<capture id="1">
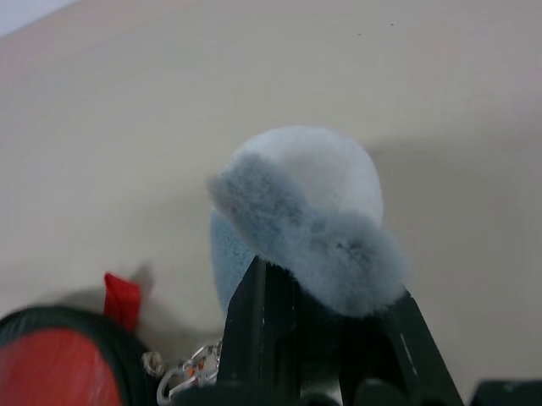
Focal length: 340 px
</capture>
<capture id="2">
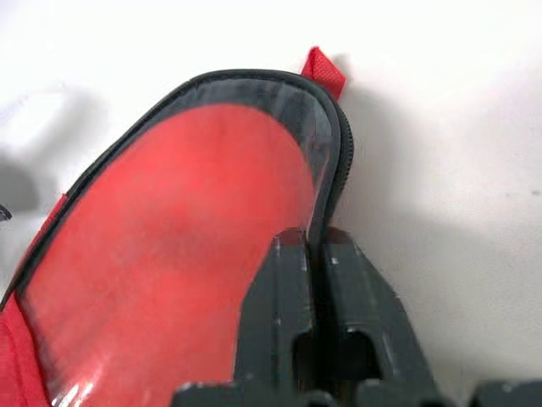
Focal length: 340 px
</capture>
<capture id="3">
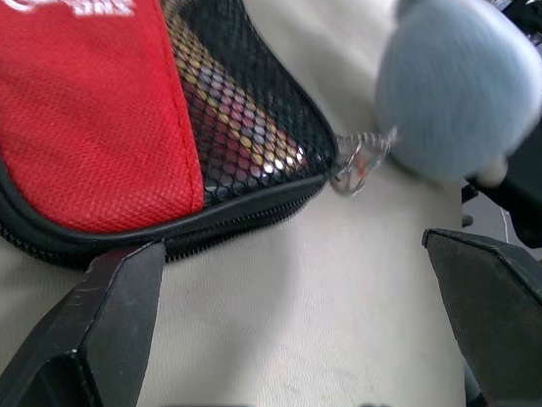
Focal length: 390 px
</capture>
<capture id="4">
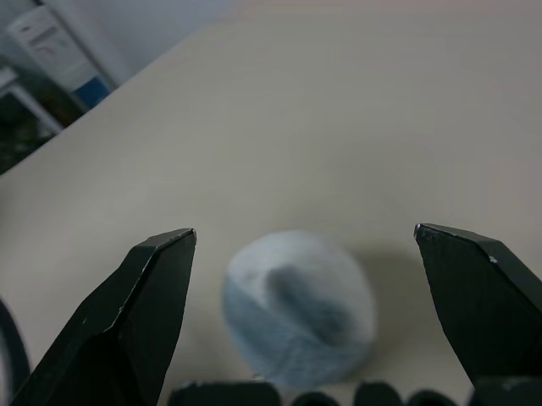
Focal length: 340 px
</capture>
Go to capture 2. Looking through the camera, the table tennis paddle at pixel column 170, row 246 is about 13.3 cm away.
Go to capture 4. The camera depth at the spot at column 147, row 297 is 6.8 cm.
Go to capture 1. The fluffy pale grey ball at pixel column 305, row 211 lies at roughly 6.3 cm from the camera.
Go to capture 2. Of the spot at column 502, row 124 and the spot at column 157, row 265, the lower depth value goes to the spot at column 502, row 124.
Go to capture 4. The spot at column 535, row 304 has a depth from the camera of 6.0 cm.
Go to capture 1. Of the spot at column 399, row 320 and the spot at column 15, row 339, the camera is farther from the spot at column 15, row 339.
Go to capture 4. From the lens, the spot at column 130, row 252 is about 7.6 cm away.
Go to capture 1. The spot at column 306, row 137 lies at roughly 9.8 cm from the camera.
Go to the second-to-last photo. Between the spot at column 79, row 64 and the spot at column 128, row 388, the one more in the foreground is the spot at column 128, row 388.
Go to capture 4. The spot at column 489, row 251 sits 7.3 cm from the camera.
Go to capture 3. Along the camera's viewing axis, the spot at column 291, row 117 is 15.7 cm out.
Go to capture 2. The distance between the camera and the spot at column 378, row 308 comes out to 6.3 cm.
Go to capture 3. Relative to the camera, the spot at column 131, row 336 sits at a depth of 7.6 cm.
